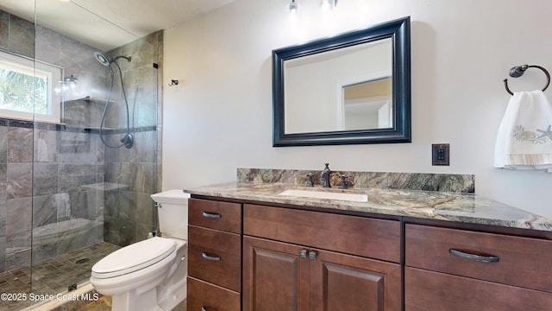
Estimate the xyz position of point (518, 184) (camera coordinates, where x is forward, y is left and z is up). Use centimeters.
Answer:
(106, -122, -14)

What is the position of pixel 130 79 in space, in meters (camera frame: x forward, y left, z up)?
(2.42, 1.66, 0.86)

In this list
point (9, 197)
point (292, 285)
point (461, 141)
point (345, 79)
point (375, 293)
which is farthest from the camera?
point (9, 197)

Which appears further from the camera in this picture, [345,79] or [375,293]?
[345,79]

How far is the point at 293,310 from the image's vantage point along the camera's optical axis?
0.97 m

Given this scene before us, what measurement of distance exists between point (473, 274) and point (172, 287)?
6.08ft

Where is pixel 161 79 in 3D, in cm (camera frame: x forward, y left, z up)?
(227, 123, 81)

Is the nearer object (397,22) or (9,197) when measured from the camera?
(397,22)

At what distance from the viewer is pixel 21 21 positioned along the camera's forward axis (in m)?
2.04

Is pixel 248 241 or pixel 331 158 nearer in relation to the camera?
pixel 248 241

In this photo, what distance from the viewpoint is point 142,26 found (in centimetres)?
222

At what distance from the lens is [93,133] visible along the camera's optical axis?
7.88 feet

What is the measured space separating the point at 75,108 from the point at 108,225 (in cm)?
135

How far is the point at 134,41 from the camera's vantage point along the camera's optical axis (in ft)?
7.94

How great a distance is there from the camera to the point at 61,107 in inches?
85.0

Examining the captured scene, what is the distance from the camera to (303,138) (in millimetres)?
1555

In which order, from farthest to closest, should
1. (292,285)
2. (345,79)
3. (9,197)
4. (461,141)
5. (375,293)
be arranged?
1. (9,197)
2. (345,79)
3. (461,141)
4. (292,285)
5. (375,293)

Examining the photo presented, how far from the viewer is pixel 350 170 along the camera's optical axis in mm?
1413

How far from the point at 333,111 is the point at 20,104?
2.91 meters

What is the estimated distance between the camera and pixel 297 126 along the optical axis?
5.23ft

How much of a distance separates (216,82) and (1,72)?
1981 millimetres

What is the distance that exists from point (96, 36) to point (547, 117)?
3629 mm

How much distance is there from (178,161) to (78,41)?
5.74 feet
